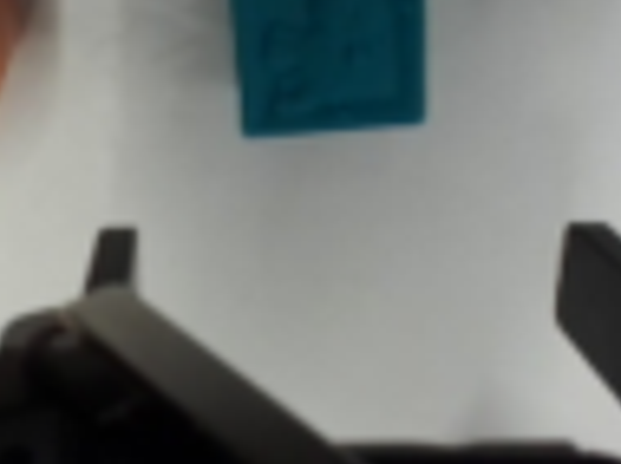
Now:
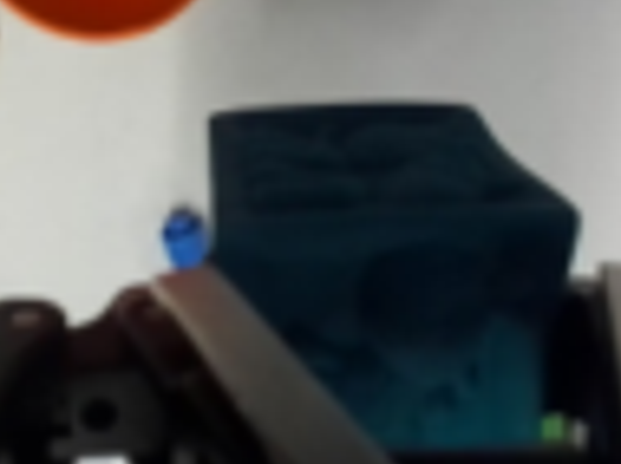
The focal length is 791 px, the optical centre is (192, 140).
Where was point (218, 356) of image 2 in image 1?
on the gripper
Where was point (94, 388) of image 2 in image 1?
on the gripper
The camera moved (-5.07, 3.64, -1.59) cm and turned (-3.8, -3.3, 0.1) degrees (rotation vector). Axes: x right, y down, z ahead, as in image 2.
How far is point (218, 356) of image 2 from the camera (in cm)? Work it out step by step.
Same point in image 1: it moves with the camera, so can't triangulate
Depth by eye ≈ 9.3 cm
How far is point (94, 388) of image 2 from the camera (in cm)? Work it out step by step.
Same point in image 1: it moves with the camera, so can't triangulate
Depth by eye ≈ 10.8 cm
